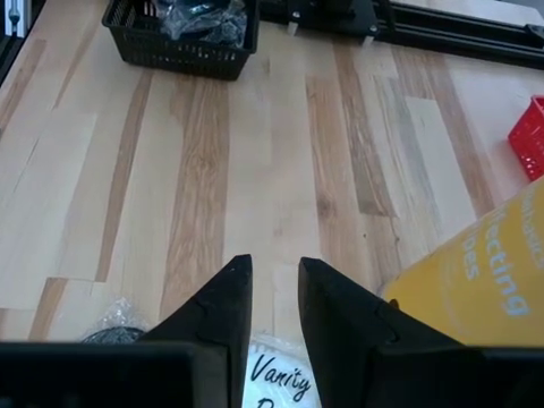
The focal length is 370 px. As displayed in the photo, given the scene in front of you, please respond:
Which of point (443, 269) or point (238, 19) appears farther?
point (238, 19)

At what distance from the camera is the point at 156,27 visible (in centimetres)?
43.1

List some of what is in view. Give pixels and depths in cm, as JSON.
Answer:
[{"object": "white sachet", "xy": [277, 374], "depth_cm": 24.9}]

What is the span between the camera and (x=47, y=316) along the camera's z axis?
0.251 metres

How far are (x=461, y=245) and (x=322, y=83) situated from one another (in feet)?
0.953

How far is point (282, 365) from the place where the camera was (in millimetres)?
254

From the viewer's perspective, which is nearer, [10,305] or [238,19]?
[10,305]

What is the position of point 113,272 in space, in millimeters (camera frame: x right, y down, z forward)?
(-124, 54, 279)

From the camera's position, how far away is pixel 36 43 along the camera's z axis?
379 mm

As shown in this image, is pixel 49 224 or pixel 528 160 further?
pixel 528 160

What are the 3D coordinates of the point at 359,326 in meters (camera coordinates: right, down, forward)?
(0.015, 0.022, 0.066)

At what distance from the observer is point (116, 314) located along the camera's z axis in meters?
0.264

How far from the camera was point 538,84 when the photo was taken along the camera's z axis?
56.5cm

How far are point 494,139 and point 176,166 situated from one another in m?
0.390

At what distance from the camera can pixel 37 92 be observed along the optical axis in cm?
34.7

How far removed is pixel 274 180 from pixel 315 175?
0.045 m

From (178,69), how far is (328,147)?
0.187m

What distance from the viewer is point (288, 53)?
470mm
